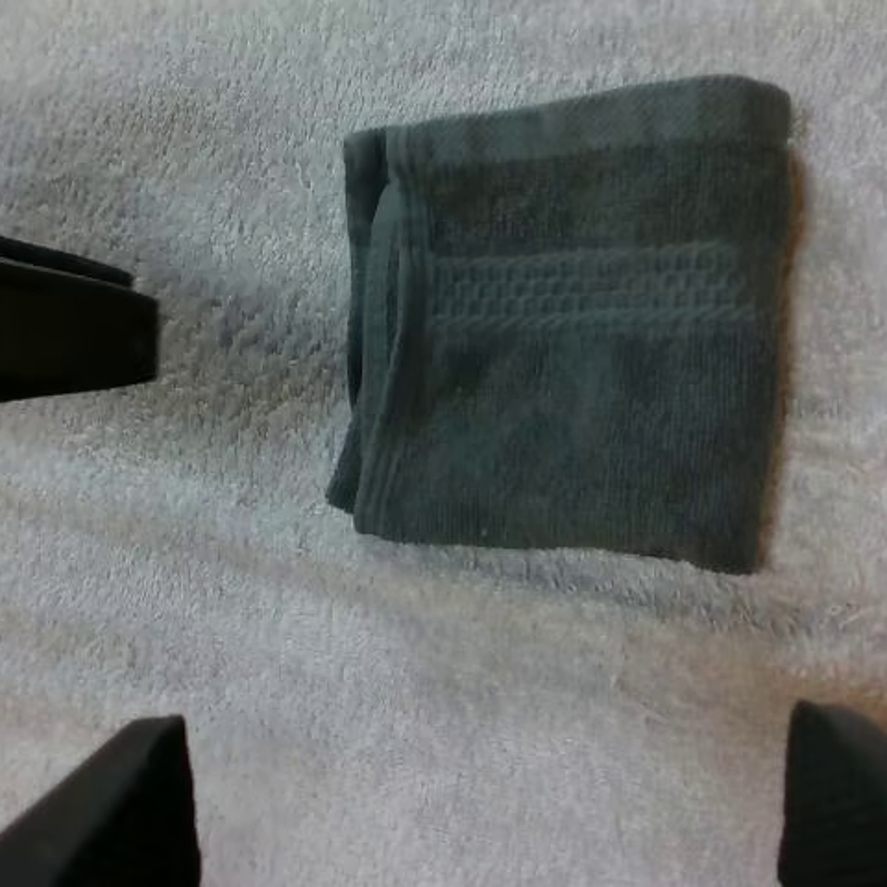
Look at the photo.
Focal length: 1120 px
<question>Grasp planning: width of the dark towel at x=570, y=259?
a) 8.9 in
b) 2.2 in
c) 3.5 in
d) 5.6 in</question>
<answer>d)</answer>
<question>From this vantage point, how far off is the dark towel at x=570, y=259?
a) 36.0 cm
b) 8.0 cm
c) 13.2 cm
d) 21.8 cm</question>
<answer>a)</answer>
